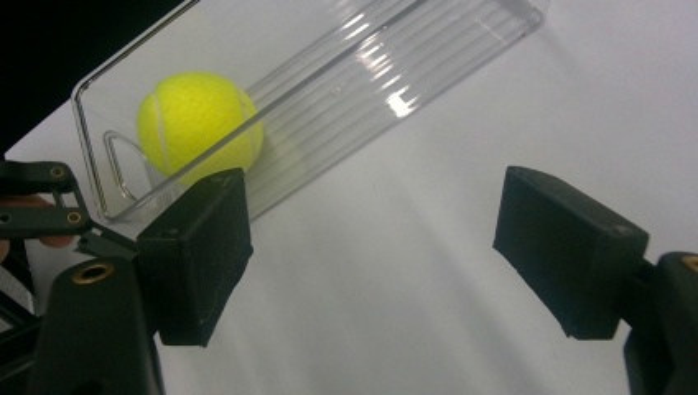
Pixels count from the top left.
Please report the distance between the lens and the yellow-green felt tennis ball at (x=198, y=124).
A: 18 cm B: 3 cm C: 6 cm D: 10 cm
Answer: A
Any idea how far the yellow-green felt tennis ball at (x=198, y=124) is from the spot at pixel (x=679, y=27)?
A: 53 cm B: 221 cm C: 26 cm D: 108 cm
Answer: C
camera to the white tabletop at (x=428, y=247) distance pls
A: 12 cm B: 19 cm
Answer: B
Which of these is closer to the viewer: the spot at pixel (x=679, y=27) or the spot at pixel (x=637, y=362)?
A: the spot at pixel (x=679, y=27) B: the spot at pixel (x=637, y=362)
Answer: B
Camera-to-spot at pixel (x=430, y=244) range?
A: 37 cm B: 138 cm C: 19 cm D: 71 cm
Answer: C
